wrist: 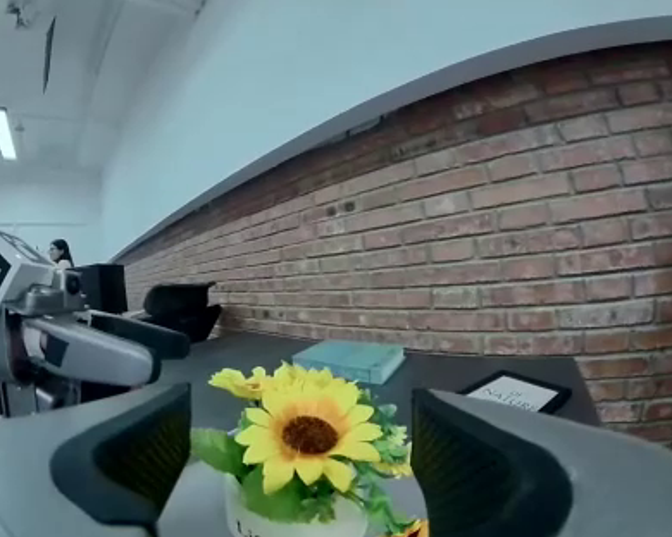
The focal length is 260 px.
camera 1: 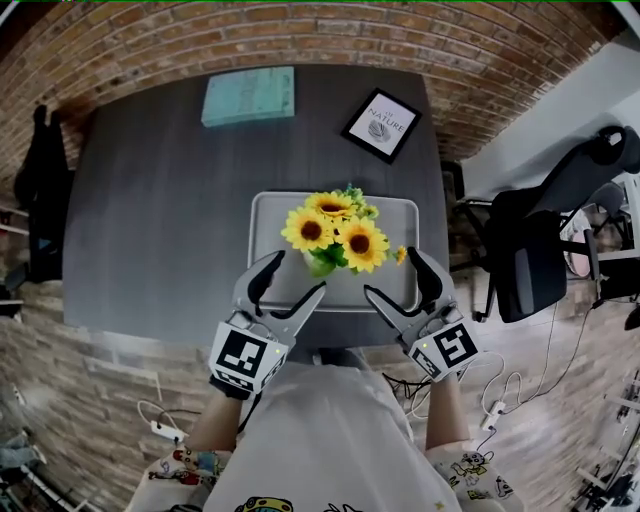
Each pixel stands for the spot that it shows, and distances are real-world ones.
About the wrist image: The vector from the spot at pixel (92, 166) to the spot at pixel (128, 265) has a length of 1.97 m.
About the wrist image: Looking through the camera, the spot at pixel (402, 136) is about 0.67 m away.
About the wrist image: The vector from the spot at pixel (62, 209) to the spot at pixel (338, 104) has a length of 4.28 m.
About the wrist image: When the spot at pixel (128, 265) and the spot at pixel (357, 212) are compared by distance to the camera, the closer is the spot at pixel (357, 212).
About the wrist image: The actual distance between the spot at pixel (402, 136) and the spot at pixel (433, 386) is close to 0.62 m.
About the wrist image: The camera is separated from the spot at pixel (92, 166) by 2.75 m.
